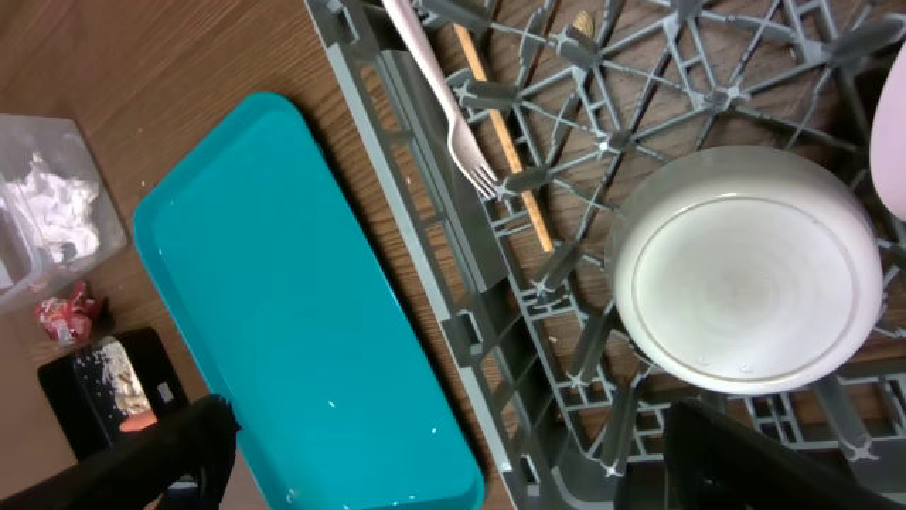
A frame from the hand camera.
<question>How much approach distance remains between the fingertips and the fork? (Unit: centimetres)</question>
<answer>23.2 cm</answer>
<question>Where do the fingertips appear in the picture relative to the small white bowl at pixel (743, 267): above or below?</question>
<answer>below</answer>
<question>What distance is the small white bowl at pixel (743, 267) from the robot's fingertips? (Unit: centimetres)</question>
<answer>15.5 cm</answer>
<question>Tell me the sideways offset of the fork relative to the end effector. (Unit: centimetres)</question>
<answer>1.1 cm to the right</answer>
